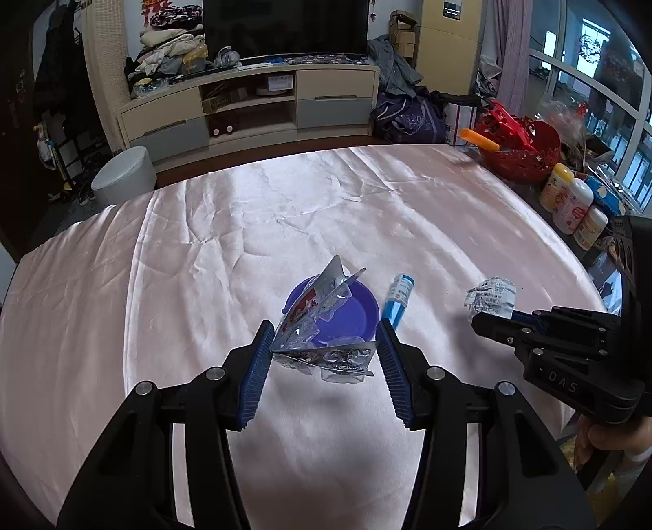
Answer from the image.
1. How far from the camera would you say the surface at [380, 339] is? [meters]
Depth: 0.107 meters.
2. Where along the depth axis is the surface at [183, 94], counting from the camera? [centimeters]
Estimated at 91.1 centimeters.
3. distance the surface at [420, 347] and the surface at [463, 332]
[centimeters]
roughly 4.8 centimeters
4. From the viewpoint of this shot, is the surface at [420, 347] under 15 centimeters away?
no
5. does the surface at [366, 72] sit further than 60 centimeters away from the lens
yes
